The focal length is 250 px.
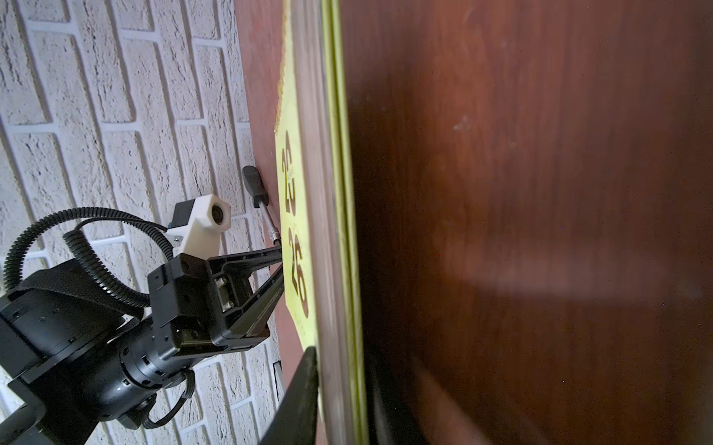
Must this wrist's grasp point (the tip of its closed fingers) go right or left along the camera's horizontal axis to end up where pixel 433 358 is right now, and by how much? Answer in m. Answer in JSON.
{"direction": "right", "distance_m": 0.031}

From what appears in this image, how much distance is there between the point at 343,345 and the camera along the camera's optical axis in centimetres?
6.7

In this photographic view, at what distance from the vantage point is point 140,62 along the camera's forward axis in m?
0.372

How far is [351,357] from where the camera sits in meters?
0.067

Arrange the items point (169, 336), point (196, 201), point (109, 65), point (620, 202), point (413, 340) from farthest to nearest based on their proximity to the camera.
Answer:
1. point (109, 65)
2. point (196, 201)
3. point (169, 336)
4. point (413, 340)
5. point (620, 202)

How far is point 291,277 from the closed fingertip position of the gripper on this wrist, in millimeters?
83

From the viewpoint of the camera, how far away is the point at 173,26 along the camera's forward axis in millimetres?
384

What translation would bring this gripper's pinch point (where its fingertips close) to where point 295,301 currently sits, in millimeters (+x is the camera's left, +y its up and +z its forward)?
(33, 1, 67)

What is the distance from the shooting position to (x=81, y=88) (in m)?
0.348

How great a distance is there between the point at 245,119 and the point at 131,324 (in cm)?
33.9

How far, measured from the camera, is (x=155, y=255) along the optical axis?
16.52 inches

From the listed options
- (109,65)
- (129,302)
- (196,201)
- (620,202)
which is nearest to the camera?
(620,202)

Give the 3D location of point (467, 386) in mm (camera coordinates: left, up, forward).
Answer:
(-38, -49, 78)

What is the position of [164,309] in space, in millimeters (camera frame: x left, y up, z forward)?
(139, -65, 192)

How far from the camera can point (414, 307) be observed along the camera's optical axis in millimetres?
94

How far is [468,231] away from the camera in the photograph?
2.72 inches

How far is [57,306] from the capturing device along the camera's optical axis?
7.70 inches

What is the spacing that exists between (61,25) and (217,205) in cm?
33.1

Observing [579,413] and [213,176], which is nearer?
[579,413]

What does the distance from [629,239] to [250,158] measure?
49.1 centimetres

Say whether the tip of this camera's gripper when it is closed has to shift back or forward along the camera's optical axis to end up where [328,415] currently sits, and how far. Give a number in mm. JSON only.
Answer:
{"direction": "back", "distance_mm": 25}

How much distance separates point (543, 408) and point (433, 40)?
0.299ft

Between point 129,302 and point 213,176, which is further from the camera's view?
point 213,176

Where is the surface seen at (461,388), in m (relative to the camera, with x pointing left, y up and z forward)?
(-0.037, -0.050, 0.080)

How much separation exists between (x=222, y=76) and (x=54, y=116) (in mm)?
229

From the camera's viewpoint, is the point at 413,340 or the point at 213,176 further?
the point at 213,176

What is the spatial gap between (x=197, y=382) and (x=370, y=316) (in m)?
0.528
